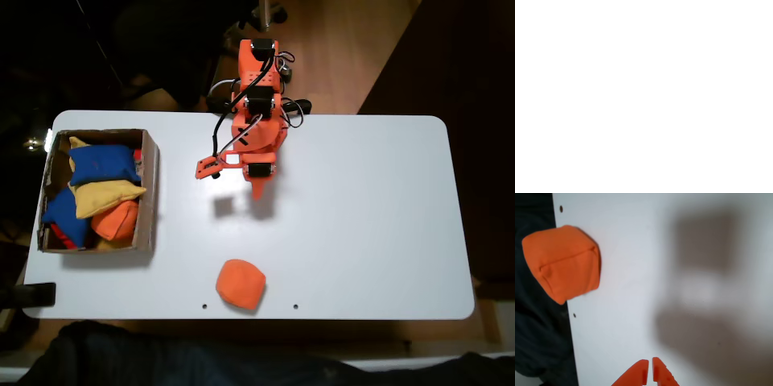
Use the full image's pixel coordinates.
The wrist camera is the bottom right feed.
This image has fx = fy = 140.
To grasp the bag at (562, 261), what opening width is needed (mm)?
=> Something like 65mm.
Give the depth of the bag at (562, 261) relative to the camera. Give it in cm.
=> The camera is 12.5cm from the bag at (562, 261).
